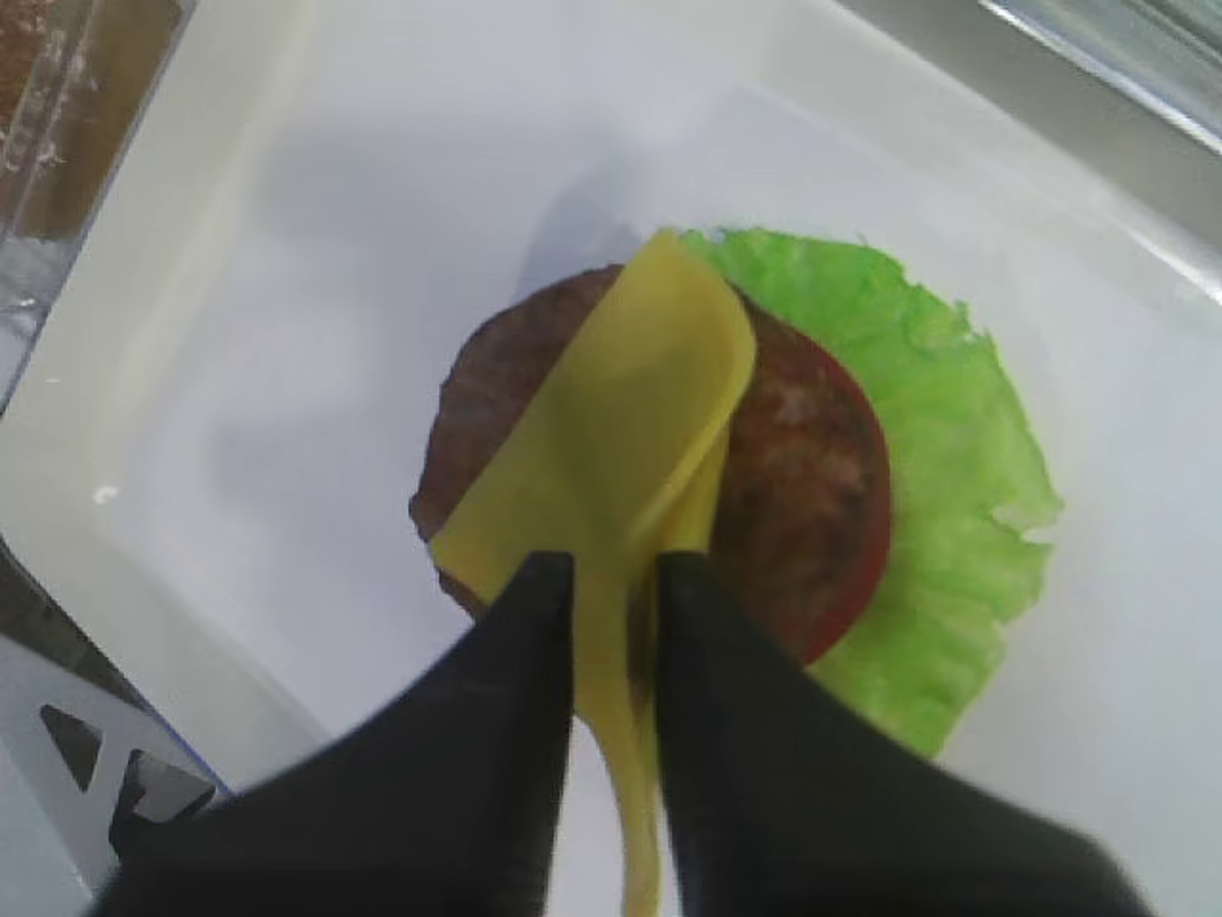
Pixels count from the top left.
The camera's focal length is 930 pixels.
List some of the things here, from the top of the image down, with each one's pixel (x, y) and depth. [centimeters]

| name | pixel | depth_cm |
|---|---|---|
| clear plastic container | [94, 69] | 23.5 |
| brown burger patty | [806, 470] | 16.6 |
| green lettuce leaf | [970, 480] | 17.8 |

